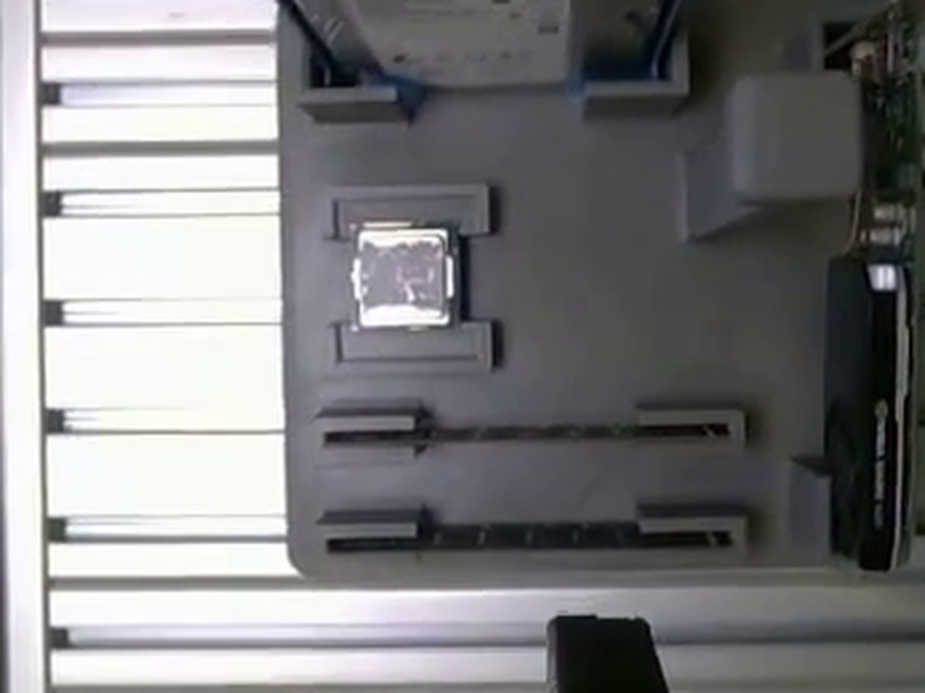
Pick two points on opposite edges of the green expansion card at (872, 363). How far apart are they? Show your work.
Physical size ≈ 15.8 cm
Edges: (870, 569), (876, 22)
Size in the image = sqrt((876 - 870)^2 + (569 - 22)^2) = 547 px
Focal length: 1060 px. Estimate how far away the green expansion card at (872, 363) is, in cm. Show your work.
Distance = focal length * physical size / size in the image = 1060 * 15.8 / 547 = 30.6 cm
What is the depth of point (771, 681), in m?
0.377
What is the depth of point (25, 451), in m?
0.380
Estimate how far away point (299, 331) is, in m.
0.370
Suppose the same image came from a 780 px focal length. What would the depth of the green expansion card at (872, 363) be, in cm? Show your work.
Distance = focal length * physical size / size in the image = 780 * 15.8 / 547 = 22.5 cm
